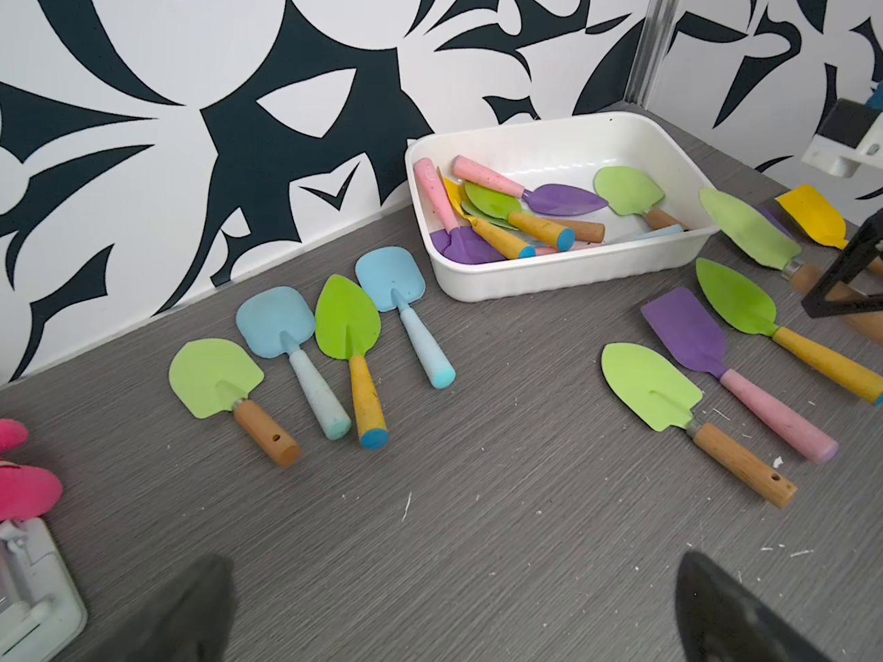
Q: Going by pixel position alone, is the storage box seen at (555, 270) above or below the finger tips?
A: above
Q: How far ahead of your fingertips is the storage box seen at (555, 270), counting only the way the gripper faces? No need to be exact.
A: 40 centimeters
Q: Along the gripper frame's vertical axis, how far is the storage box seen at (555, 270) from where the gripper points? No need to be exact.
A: down 8 centimeters
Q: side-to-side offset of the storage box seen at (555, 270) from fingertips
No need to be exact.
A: right 12 centimeters
